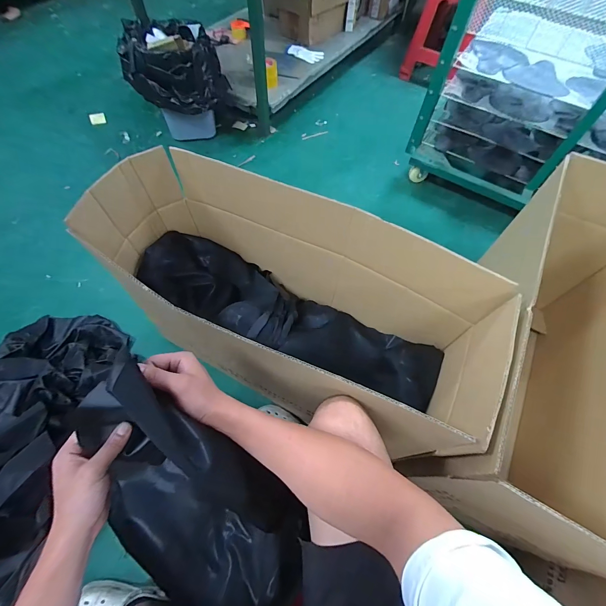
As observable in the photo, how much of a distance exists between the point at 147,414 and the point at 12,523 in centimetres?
78.1

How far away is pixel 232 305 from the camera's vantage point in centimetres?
79.1

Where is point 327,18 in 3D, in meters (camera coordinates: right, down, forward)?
(0.127, -1.477, 1.618)

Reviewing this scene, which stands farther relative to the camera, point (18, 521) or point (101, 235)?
point (18, 521)

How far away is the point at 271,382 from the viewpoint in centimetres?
73.7

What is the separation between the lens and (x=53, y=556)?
32.8 cm

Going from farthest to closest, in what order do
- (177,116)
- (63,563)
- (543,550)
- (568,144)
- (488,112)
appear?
(177,116), (488,112), (568,144), (543,550), (63,563)

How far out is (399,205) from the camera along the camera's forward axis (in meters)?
1.39

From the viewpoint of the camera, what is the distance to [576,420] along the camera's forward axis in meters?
0.76

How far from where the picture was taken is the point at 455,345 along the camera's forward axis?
75.5 centimetres

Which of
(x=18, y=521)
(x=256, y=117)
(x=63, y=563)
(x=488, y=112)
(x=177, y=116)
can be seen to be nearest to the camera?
(x=63, y=563)

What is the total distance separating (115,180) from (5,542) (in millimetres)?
910

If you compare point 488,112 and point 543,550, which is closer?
point 543,550

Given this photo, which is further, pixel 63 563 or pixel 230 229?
pixel 230 229

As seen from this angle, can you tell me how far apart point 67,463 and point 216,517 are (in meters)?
0.36

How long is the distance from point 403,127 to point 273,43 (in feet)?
2.78

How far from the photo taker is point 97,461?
383 mm

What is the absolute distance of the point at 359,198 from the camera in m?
1.36

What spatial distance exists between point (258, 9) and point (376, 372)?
1350mm

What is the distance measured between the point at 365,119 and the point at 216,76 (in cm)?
89.5

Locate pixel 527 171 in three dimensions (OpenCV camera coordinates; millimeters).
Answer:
(919, -541, 1278)

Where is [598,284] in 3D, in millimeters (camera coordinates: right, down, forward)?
(849, -54, 895)

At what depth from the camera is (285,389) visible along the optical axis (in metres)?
0.73
